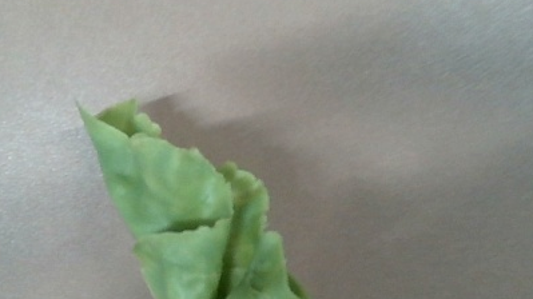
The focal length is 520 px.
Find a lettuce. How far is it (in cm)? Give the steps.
Location: (202, 262)
Endpoints: (134, 248), (267, 197)
Apparent size = √((267 - 134)² + (248 - 197)²) = 142 px
Physical size ≈ 3.7 cm
Depth = focal length × physical size / apparent size = 520 × 3.7 / 142 = 13.5 cm
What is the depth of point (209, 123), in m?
0.185
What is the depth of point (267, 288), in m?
0.125
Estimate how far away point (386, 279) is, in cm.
19.0
